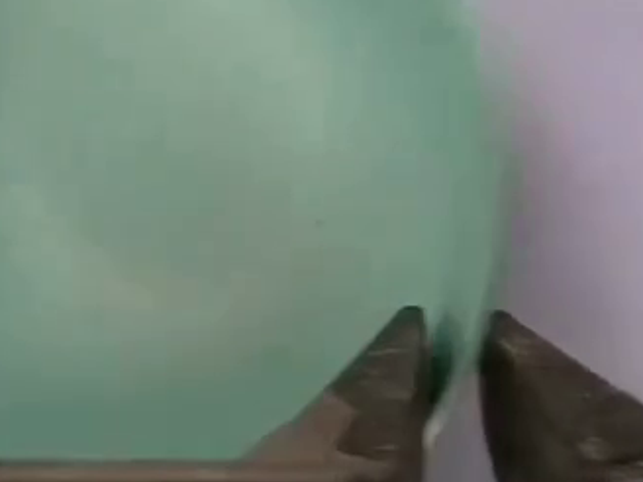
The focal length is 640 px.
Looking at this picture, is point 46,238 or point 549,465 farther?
point 46,238

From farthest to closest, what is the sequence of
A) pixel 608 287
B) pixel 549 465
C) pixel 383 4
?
pixel 608 287
pixel 383 4
pixel 549 465

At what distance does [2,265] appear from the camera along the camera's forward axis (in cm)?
16.0

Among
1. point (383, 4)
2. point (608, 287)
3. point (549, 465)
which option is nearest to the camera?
point (549, 465)

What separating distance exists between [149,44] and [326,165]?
0.169 ft

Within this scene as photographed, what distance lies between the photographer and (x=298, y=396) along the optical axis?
144 millimetres

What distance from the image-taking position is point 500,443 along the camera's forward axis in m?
0.09

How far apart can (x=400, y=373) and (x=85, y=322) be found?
0.10m

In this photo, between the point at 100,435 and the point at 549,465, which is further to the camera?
the point at 100,435

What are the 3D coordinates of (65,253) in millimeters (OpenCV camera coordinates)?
(-61, 3, 161)

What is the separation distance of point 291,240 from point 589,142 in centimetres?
8.2

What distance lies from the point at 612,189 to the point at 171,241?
11.4cm

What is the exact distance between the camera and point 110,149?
16.1 cm

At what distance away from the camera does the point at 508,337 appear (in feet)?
0.29

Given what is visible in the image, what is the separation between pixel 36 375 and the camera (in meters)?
0.15

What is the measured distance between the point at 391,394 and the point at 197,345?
0.291ft

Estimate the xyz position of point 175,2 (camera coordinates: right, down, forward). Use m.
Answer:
(-0.034, -0.056, 0.152)

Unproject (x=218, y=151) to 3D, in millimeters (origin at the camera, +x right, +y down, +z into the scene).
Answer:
(-24, -21, 156)

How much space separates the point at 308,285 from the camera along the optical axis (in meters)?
0.15

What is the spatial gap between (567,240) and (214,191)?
0.306 ft

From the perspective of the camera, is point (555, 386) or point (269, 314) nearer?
point (555, 386)

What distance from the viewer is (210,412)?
14.4 cm

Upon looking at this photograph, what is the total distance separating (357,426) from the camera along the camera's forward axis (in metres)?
0.07
